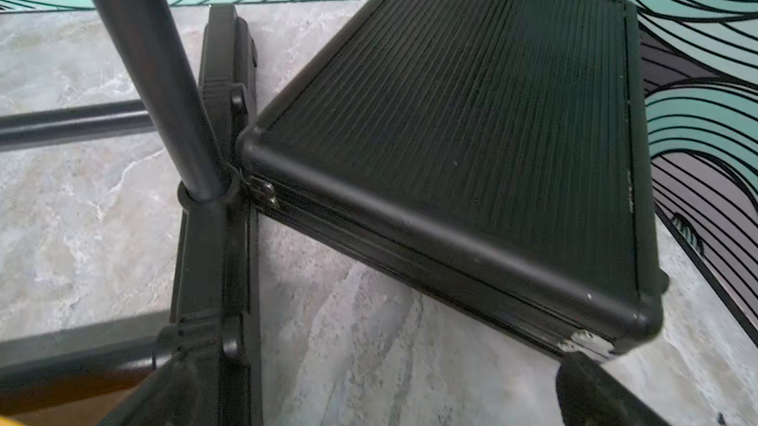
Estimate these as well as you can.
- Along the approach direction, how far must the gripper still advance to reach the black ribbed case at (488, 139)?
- around 14.0 centimeters
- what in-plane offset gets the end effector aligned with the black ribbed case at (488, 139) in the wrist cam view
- 6.9 centimeters to the right, 0.5 centimeters up
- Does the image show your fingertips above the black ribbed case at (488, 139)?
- no
